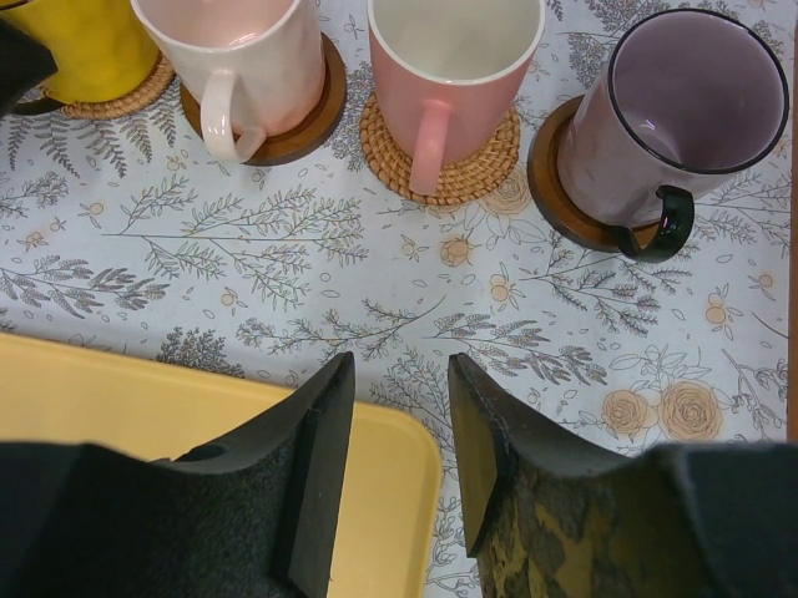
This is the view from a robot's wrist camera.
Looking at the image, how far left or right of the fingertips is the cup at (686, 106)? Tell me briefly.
0.164m to the right, approximately.
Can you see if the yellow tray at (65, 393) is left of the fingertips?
Yes
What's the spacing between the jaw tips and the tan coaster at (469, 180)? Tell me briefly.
About 0.197m.
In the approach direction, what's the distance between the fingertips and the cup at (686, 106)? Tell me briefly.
Looks like 0.187m.
